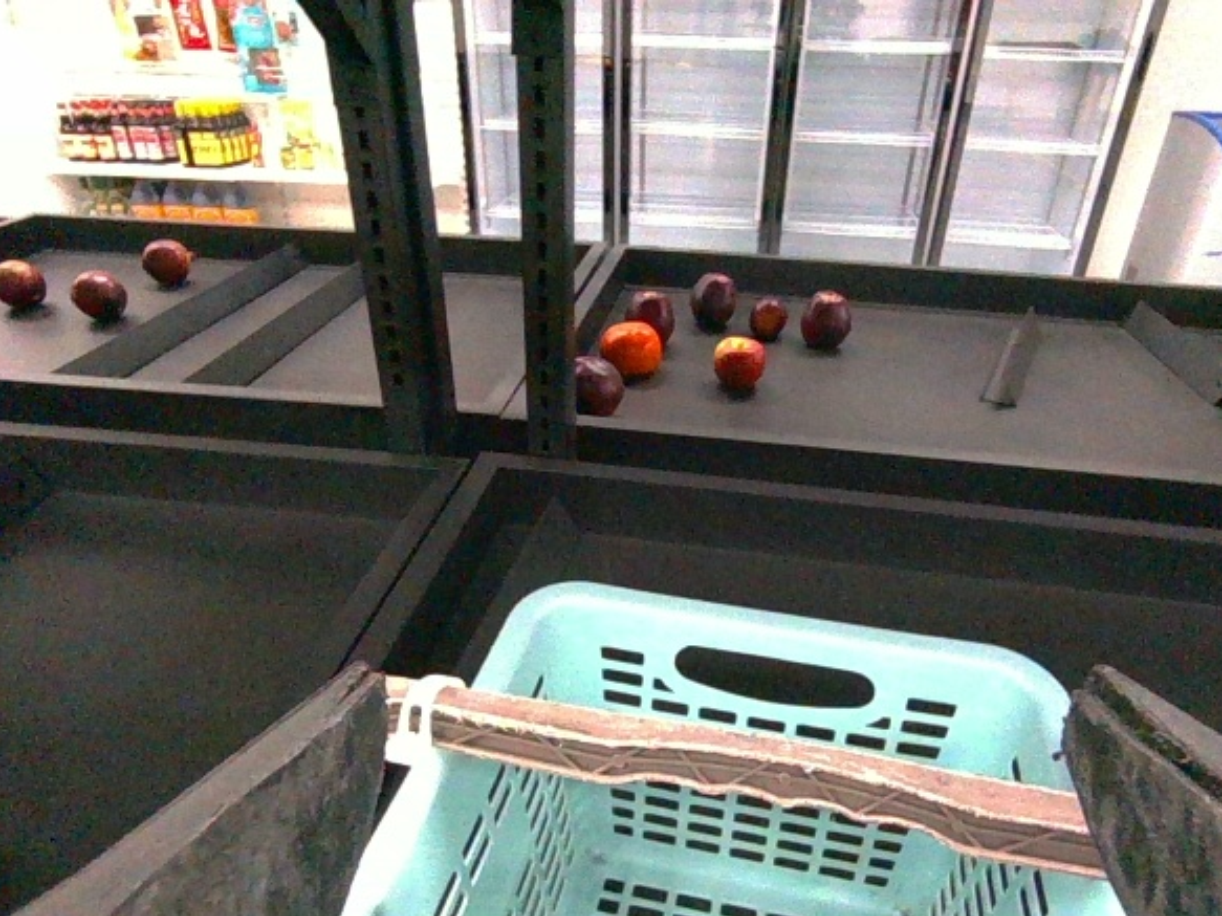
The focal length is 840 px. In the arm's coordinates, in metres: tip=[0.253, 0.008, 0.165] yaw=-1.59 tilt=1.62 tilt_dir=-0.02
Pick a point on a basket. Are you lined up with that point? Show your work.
Basket: at (510, 885)
Going straight down, the gripper lands: below the image
Gap right in the image ≈ -0.065 m
Gap up in the image ≈ 0.198 m
Image right, in the arm's axes = (cos(yaw), sin(yaw)) = (cos(-1.59), sin(-1.59)) = (-0.019, -1.000)
Image up, in the arm's axes = (-sin(yaw), cos(yaw)) = (1.000, -0.019)
Move = gap right · image right + gap up · image up = -0.065 · (-0.019, -1.000) + 0.198 · (1.000, -0.019) = (0.199, 0.061) m
Target = tip + move = (0.253, 0.008) + (0.199, 0.061) = (0.452, 0.069) m
Distance to move = √(0.199² + 0.061²) = 0.208 m
Lined up (within 0.02 m)? 0.208 ≥ 0.02, so no
